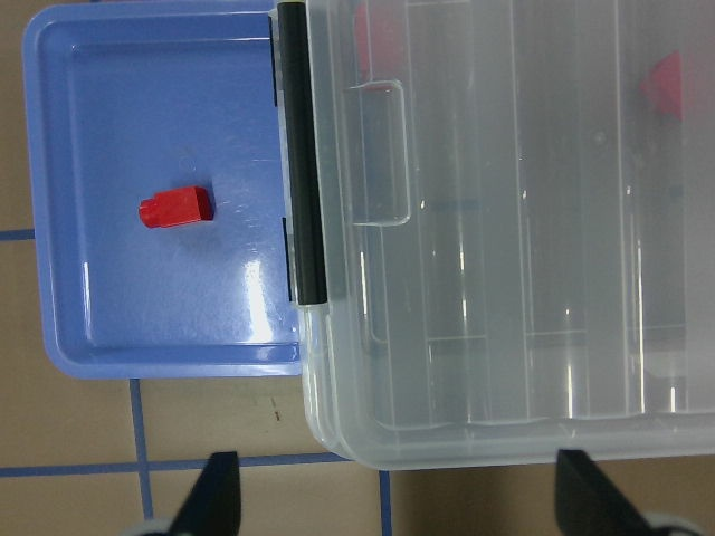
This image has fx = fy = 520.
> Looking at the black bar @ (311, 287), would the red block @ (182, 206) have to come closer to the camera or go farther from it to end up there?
closer
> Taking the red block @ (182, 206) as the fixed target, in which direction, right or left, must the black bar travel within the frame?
left
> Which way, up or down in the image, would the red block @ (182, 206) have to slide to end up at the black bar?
down
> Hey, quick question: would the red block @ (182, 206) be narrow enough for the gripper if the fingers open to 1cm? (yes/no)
no
